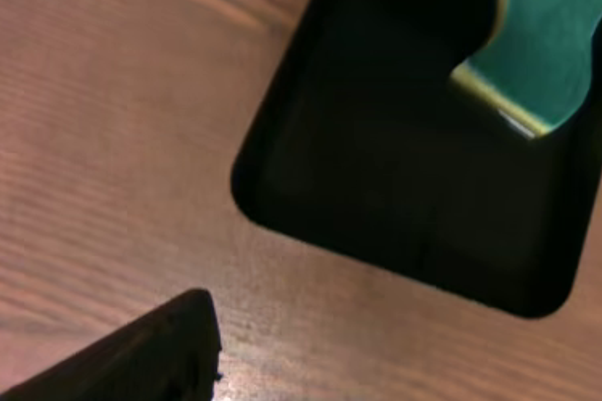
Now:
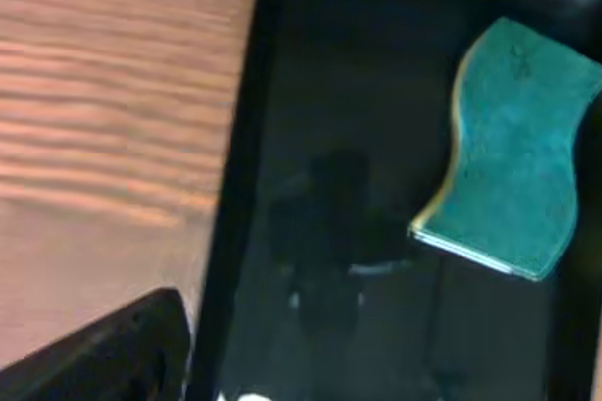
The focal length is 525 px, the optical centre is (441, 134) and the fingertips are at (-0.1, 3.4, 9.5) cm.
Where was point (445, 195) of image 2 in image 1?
[486, 47]
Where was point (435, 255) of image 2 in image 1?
[465, 110]
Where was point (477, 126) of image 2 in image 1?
[520, 1]
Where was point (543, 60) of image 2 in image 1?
out of view
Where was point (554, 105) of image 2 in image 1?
[582, 1]
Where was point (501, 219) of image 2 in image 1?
[529, 75]
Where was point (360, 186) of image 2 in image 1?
[415, 39]
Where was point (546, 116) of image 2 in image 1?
[574, 8]
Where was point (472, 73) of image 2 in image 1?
out of view
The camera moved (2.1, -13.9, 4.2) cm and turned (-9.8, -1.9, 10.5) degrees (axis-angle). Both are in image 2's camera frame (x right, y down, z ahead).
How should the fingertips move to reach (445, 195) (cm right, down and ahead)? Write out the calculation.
Match in image 1: (486, 47)
Lens distortion: small
Without the rotation = (486, 47) rotated by (9.8, 1.9, -10.5) degrees = (480, -58)
Parallax in y = -58 − 195 = -253 px
Pixels from centre = -58 − 134 = -192 px
Depth = (focal length × move down − pixels from centre × move ahead) / parallax = (525 × (-13.9) − (-192) × 4.2) / (-253) = (-7297.5 − (-806.4)) / (-253) = -6491.1 / (-253) = 25.7 cm
Right of the camera = (x − centre x) × depth / focal length = (445 − 441) × 25.7 / 525 = 0.2 cm
Down from the camera = (y − centre y) × depth / focal length = (195 − 134) × 25.7 / 525 = 3.0 cm
Offset = (right, down, depth) − fingertips = (0.2, 3.0, 25.7) − (-0.1, 3.4, 9.5) = (0.3, -0.4, 16.2) cm
Between the fingers? no
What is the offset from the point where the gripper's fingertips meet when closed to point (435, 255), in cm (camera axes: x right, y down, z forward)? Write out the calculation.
Match in image 1: (465, 110)
Lens distortion: small
Without the rotation = (465, 110) rotated by (9.8, 1.9, -10.5) degrees = (470, 13)
Parallax in y = 13 − 255 = -242 px
Pixels from centre = 13 − 134 = -121 px
Depth = (focal length × move down − pixels from centre × move ahead) / parallax = (525 × (-13.9) − (-121) × 4.2) / (-242) = (-7297.5 − (-508.2)) / (-242) = -6789.3 / (-242) = 28.1 cm
Right of the camera = (x − centre x) × depth / focal length = (435 − 441) × 28.1 / 525 = -0.3 cm
Down from the camera = (y − centre y) × depth / focal length = (255 − 134) × 28.1 / 525 = 6.5 cm
Offset = (right, down, depth) − fingertips = (-0.3, 6.5, 28.1) − (-0.1, 3.4, 9.5) = (-0.2, 3.1, 18.6) cm
Between the fingers? no
